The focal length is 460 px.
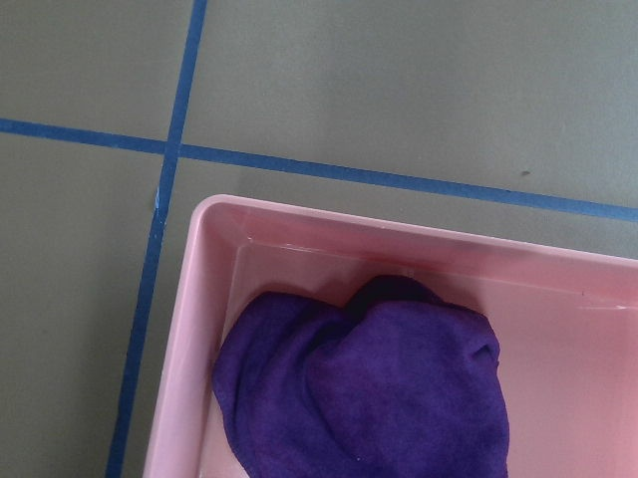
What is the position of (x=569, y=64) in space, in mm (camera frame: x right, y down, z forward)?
(195, -136, 360)

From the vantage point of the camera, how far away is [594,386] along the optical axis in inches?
12.88

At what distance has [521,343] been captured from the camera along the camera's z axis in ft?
1.078

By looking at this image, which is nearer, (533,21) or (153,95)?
(153,95)

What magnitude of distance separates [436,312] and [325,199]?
0.114 m

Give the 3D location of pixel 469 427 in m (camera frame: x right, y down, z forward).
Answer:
(0.093, 0.119, 0.288)

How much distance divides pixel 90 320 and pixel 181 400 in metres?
0.120

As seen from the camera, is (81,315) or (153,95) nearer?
(81,315)

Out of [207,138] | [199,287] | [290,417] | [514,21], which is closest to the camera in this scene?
[199,287]

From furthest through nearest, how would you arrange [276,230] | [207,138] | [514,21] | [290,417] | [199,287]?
1. [514,21]
2. [207,138]
3. [290,417]
4. [276,230]
5. [199,287]

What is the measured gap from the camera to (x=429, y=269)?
327mm

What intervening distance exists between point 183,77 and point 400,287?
0.221 meters

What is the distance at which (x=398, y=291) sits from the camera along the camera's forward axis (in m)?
0.316

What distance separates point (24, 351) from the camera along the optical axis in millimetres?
315

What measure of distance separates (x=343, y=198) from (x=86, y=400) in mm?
226

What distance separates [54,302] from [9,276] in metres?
0.037

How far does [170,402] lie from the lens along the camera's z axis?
224mm

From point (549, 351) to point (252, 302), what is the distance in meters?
0.213

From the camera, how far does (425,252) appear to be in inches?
10.94

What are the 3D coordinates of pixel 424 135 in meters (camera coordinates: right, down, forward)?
(0.078, -0.076, 0.346)

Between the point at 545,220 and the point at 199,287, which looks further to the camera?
the point at 545,220

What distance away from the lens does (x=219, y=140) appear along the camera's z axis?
33.8 cm

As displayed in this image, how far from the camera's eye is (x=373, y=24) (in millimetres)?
355
